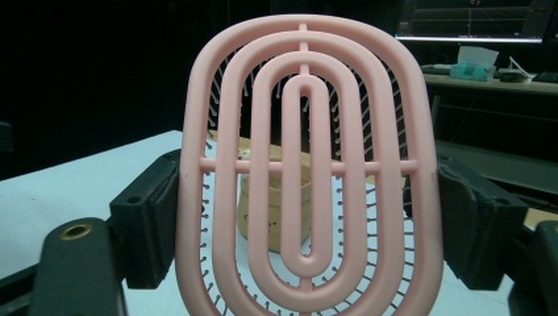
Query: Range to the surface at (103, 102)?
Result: It's about 116.4 centimetres away.
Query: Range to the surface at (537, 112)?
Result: It's about 127.4 centimetres away.
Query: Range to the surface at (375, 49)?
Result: It's about 9.0 centimetres away.
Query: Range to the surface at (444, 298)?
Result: It's about 24.2 centimetres away.
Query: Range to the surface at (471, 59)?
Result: It's about 110.0 centimetres away.
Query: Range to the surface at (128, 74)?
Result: It's about 121.4 centimetres away.
